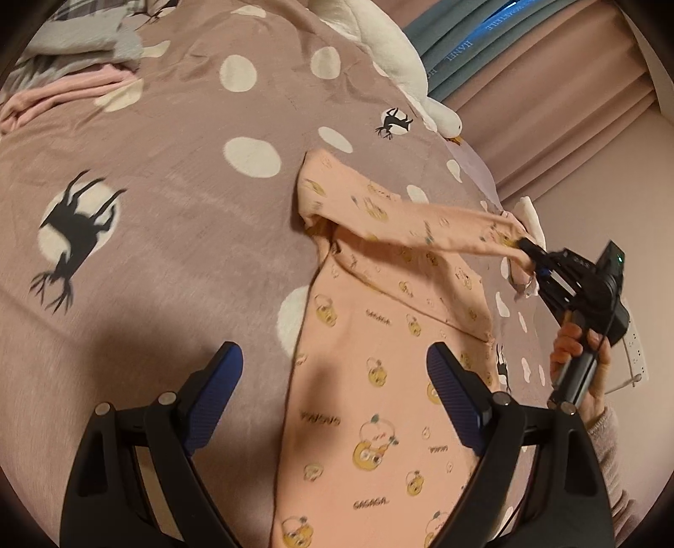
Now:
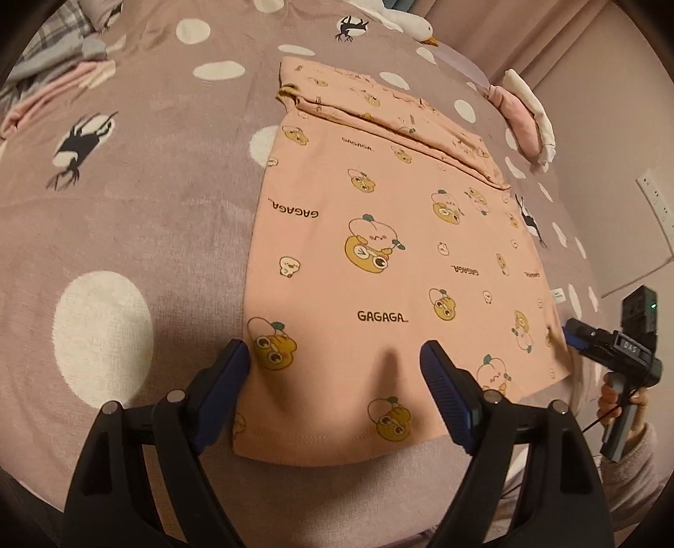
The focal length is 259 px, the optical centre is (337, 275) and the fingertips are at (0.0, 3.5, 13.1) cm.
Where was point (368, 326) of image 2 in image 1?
[360, 512]
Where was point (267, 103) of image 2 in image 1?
[300, 239]
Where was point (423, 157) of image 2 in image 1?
[431, 322]
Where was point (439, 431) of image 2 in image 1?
out of view
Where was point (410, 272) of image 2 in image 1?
[396, 462]
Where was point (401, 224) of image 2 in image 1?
[398, 416]
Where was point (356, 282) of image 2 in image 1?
[357, 480]
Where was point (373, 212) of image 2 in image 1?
[380, 410]
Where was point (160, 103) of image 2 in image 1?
[178, 198]
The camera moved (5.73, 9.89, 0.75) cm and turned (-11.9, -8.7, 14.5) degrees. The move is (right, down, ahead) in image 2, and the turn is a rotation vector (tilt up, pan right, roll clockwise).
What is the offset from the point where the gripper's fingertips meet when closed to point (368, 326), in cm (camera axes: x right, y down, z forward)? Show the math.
Match in image 1: (360, 512)
Lens distortion: too large to triangulate
Depth by eye: about 14.2 cm
Right of the camera = (x - centre x) * depth / focal length = (368 - 337) * 14.2 / 259 = 1.7 cm
Down from the camera = (y - centre y) * depth / focal length = (326 - 275) * 14.2 / 259 = 2.8 cm
Offset = (right, down, depth) - fingertips = (1.7, 2.8, 14.2) - (0.0, 3.5, 13.1) = (1.7, -0.7, 1.1) cm
Would the fingertips close on that exact spot? maybe
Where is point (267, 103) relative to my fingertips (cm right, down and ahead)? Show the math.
Match in image 1: (300, 239)
Lens distortion: too large to triangulate
Depth by eye: about 21.0 cm
Right of the camera: about -7.0 cm
Down from the camera: about -17.2 cm
Offset = (right, down, depth) - fingertips = (-7.0, -17.2, 21.0) - (0.0, 3.5, 13.1) = (-7.0, -20.7, 7.9) cm
Would the fingertips close on that exact spot? no
